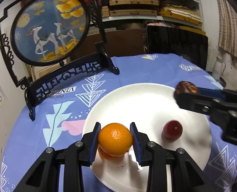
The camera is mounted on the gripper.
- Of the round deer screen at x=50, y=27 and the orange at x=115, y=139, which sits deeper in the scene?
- The round deer screen.
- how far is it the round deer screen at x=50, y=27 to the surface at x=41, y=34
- Approximately 4.0cm.
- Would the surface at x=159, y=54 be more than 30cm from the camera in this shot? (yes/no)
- Yes.
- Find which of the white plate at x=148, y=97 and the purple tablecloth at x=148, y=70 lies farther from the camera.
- The purple tablecloth.
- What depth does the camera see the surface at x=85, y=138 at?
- Approximately 8.5cm.
